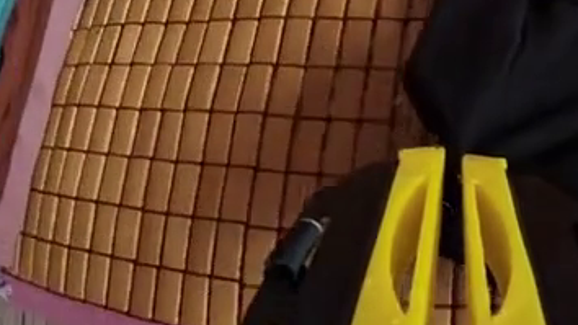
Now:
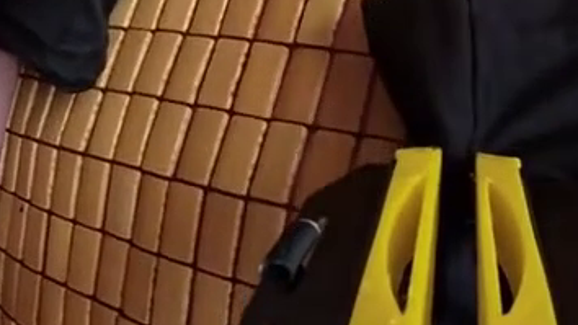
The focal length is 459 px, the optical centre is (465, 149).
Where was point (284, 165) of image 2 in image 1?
out of view
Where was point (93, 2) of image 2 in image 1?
out of view
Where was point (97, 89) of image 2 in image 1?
out of view
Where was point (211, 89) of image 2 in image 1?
out of view
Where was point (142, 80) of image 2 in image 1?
out of view
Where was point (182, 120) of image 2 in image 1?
out of view
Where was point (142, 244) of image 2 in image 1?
[195, 19]
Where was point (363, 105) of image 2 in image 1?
out of view
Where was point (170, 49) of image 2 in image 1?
out of view
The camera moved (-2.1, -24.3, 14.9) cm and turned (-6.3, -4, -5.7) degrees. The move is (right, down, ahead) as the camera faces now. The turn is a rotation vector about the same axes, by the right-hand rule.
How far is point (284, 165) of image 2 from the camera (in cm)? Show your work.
In image 1: out of view, so can't triangulate
Depth by eye ≈ 23.3 cm
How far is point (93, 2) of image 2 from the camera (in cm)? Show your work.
In image 1: out of view, so can't triangulate
Depth by eye ≈ 18.3 cm
